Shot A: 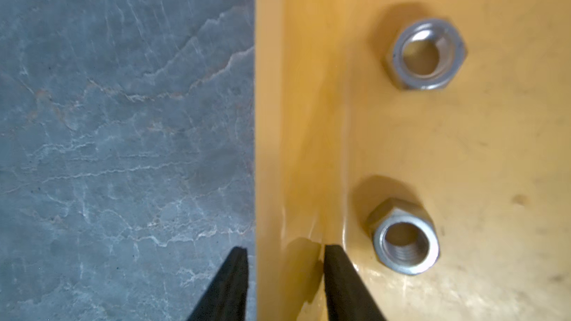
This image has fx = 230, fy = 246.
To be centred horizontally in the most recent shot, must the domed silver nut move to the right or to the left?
left

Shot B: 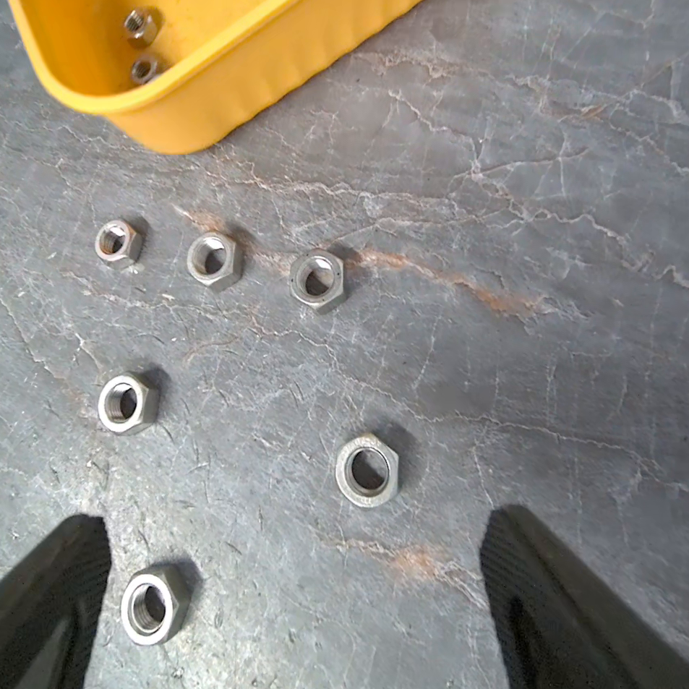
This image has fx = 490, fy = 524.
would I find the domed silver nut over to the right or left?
left

